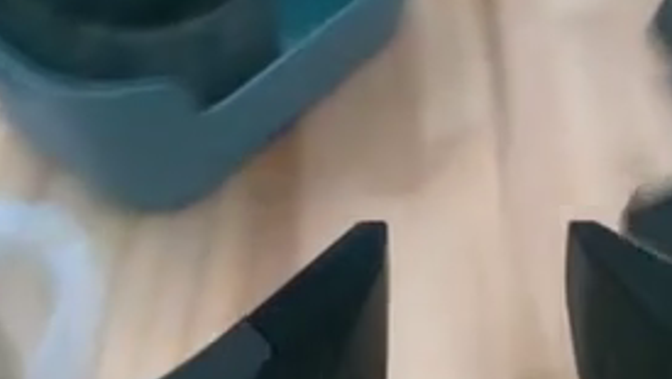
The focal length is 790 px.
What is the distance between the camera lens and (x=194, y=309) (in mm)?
405

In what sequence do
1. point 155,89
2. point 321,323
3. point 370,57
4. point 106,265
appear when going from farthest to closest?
point 370,57
point 106,265
point 155,89
point 321,323

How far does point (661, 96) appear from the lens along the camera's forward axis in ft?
1.621

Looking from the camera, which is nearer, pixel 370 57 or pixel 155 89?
pixel 155 89

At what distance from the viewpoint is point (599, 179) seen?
454 mm

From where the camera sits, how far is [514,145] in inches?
18.48

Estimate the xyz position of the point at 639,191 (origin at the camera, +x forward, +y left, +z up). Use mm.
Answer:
(448, -177, -1)

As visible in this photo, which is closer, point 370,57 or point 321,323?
point 321,323

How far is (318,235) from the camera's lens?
0.431m

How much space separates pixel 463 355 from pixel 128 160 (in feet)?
0.614

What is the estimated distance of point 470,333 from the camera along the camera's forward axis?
0.396 metres

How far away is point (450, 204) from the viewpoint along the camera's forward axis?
1.454 ft

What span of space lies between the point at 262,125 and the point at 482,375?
17.4cm

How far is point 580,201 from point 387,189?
111 mm

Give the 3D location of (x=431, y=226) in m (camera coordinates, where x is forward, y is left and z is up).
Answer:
(0.434, -0.053, -0.019)

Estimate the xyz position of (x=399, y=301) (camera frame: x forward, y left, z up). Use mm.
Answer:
(407, -33, -56)

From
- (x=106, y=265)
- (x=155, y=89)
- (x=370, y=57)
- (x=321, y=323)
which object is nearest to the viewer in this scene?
(x=321, y=323)

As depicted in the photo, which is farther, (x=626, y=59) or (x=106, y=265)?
(x=626, y=59)

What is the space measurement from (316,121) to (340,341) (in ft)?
1.344

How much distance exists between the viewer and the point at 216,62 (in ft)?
1.422

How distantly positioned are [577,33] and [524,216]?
16.5 centimetres

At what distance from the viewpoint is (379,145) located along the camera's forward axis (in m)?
0.469

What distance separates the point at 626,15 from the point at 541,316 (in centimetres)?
25.6
